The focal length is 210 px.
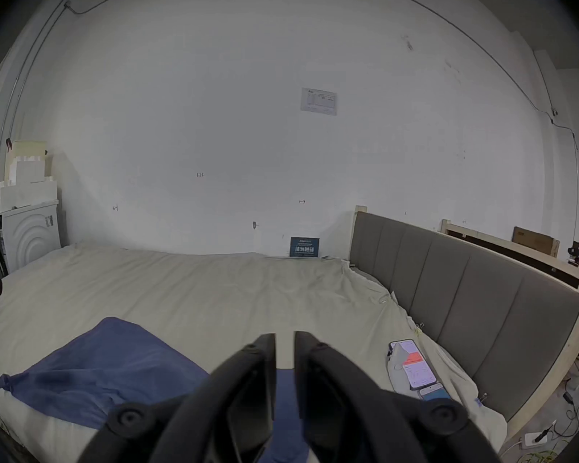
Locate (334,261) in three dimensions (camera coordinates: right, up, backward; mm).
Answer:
(260, -169, -1156)

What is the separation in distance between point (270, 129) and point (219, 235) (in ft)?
2.29

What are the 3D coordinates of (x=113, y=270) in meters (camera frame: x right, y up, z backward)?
(-0.841, -0.169, -0.735)

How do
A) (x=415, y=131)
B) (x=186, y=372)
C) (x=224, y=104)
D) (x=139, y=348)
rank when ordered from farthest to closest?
1. (x=415, y=131)
2. (x=224, y=104)
3. (x=139, y=348)
4. (x=186, y=372)

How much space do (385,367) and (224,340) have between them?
41.3 centimetres

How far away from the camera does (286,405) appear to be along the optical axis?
0.30 metres

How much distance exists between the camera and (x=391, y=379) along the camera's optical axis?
347 mm

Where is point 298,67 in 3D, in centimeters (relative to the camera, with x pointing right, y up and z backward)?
(5.7, 104.5, -104.4)

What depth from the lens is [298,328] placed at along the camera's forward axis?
54.6cm

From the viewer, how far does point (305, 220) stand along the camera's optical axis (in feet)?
4.08

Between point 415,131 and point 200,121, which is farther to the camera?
point 415,131

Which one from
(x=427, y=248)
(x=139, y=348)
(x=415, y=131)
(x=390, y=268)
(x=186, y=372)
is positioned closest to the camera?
(x=186, y=372)

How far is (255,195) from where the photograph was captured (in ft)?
3.88

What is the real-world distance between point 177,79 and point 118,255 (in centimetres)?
115.2

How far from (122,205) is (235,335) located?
1.23m

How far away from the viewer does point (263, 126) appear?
110.6 centimetres

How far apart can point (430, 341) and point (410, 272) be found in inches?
9.94

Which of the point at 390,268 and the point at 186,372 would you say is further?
the point at 390,268

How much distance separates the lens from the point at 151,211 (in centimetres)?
111.7

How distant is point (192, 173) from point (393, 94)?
1.45 m

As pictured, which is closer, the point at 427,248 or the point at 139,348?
the point at 139,348

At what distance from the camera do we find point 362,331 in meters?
0.53

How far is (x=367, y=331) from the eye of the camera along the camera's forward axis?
52.2 cm
